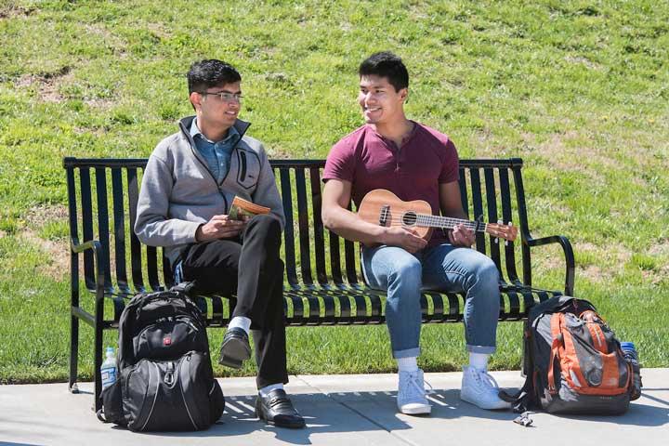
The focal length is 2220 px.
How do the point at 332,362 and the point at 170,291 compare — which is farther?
the point at 332,362

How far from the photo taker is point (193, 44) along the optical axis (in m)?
28.7

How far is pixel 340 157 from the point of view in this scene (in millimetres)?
11359

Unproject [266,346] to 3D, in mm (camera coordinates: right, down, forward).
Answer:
(-300, 541, 9742)

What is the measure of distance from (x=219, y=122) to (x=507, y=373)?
8.65 feet

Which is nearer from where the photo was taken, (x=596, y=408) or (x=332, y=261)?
(x=596, y=408)

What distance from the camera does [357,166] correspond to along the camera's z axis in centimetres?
1144

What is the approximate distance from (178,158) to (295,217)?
10300 mm

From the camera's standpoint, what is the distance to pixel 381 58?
11.4 meters

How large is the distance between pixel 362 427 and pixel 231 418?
0.63 meters

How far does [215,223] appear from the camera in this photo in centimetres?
1036

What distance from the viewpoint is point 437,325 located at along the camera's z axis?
49.9ft

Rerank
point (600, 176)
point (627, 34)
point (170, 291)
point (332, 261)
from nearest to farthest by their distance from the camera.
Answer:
point (170, 291) < point (332, 261) < point (600, 176) < point (627, 34)

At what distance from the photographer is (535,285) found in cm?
1919

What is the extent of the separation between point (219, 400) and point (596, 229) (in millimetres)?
12996

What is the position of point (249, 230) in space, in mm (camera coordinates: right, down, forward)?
(-382, 35, 9969)

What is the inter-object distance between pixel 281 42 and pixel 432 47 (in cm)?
240

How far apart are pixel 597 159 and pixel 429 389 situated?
14.0m

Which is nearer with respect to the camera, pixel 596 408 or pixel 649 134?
pixel 596 408

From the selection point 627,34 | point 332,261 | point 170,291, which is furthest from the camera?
point 627,34

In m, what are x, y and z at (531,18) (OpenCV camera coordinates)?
(2.95, -3.07, 33.25)

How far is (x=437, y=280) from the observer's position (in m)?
11.1

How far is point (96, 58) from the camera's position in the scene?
27.4m
